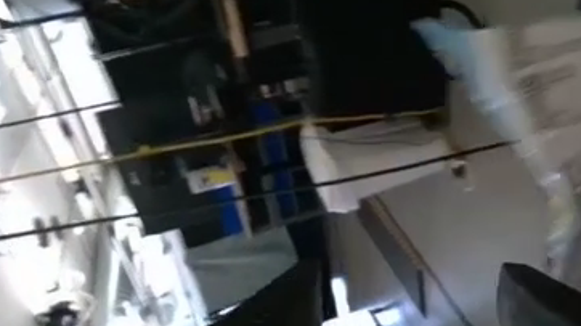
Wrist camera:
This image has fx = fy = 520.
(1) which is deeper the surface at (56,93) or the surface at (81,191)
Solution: the surface at (81,191)
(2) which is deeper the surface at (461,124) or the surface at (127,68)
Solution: the surface at (127,68)
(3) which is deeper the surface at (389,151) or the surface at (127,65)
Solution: the surface at (127,65)
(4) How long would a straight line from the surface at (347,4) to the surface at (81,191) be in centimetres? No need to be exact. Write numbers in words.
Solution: two hundred eighty-five centimetres
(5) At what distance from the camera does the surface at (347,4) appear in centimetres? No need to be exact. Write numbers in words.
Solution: one hundred ninety-eight centimetres
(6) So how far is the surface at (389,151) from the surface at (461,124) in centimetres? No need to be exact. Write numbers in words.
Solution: thirty-two centimetres
